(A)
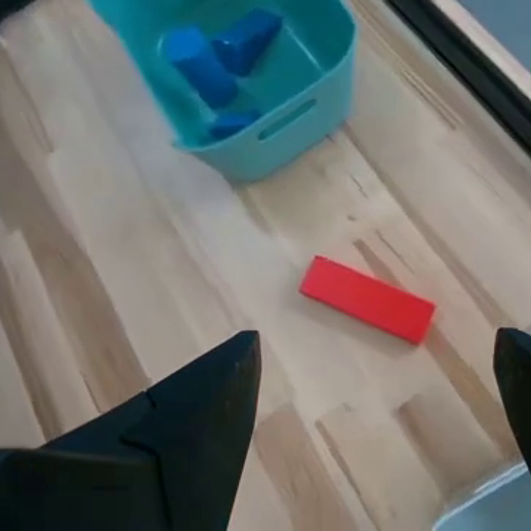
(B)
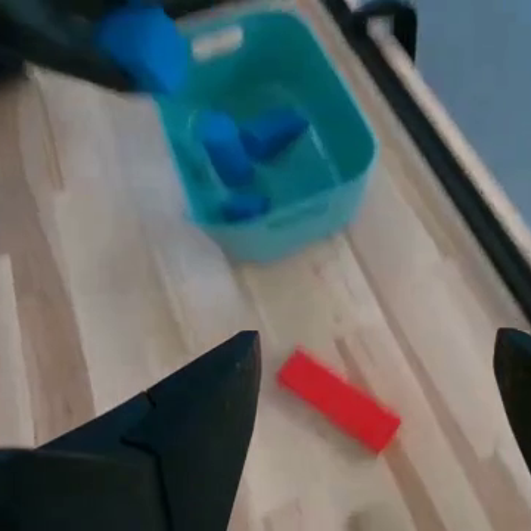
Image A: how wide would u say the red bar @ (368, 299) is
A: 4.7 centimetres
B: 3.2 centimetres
B: 3.2 centimetres
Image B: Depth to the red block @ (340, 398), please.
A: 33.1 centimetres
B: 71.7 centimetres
A: 33.1 centimetres
